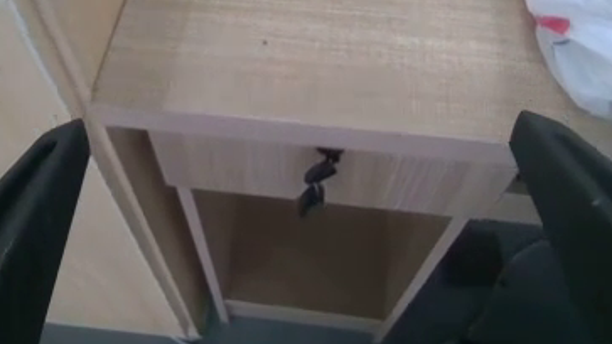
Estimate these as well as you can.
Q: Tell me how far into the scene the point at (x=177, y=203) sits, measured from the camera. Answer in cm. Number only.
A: 59.7
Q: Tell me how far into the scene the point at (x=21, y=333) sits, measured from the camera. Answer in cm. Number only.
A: 8.5
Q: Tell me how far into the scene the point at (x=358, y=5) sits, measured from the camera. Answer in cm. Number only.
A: 40.3
